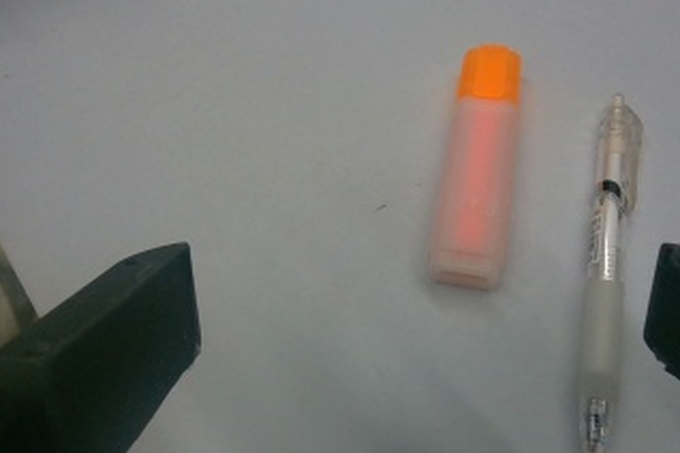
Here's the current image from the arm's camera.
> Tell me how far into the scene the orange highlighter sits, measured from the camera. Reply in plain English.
Somewhere near 17 cm.
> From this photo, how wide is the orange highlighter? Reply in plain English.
Somewhere near 3 cm.
